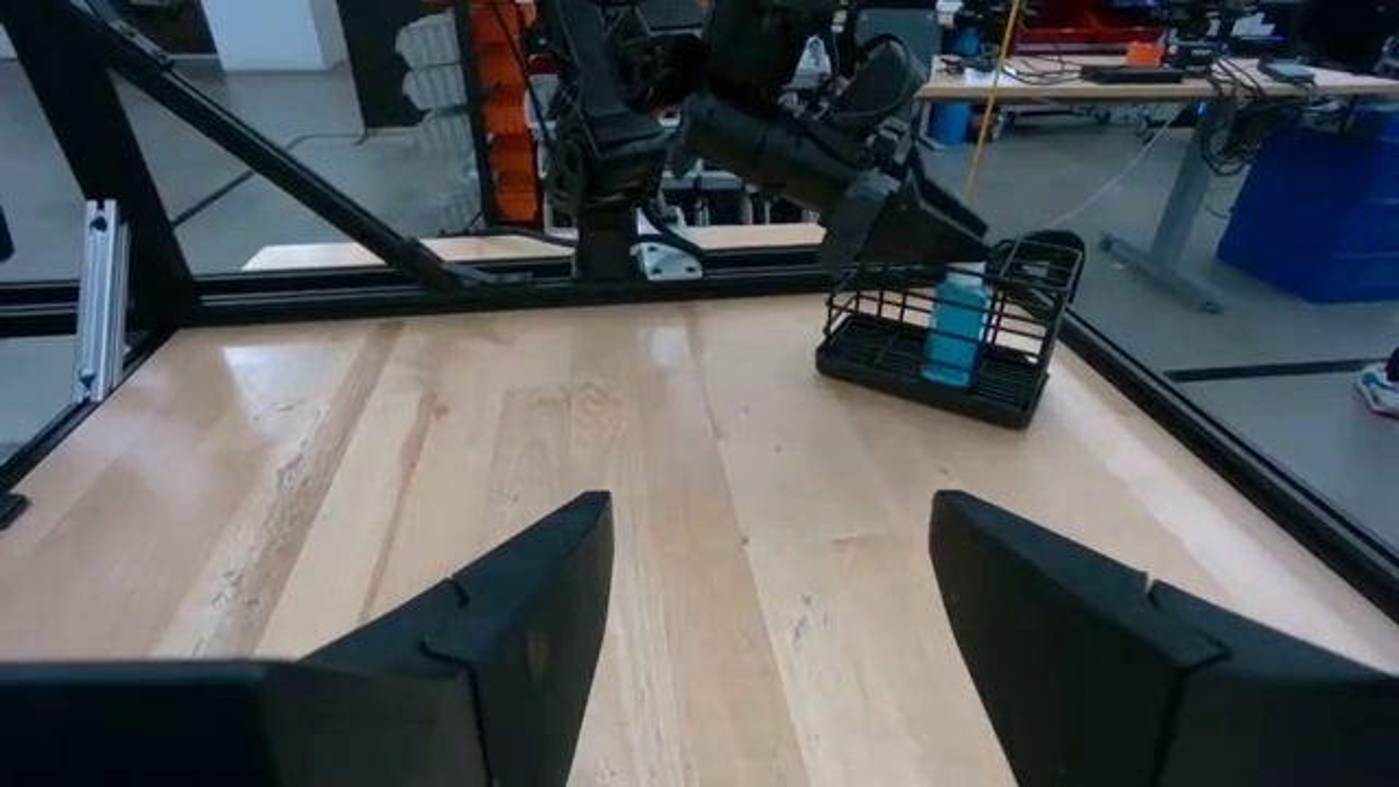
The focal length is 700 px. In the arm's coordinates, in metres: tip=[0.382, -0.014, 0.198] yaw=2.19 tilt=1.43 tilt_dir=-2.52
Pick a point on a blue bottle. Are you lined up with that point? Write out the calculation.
Blue bottle: pixel (965, 302)
Where the gripper would land if it went straight down: below the image
Offset right in the image ≈ 0.159 m
Offset up in the image ≈ 0.340 m
Image right, in the arm's axes = (cos(yaw), sin(yaw)) = (cos(2.19), sin(2.19)) = (-0.580, 0.814)
Image up, in the arm's axes = (-sin(yaw), cos(yaw)) = (-0.814, -0.580)
Move = offset right × image right + offset up × image up = 0.159 × (-0.580, 0.814) + 0.340 × (-0.814, -0.580) = (-0.369, -0.068) m
New position = tip + move = (0.382, -0.014) + (-0.369, -0.068) = (0.013, -0.082) m
Distance to move = √((-0.369)² + (-0.068)²) = 0.375 m
Lined up (within 0.02 m)? 0.375 ≥ 0.02, so no
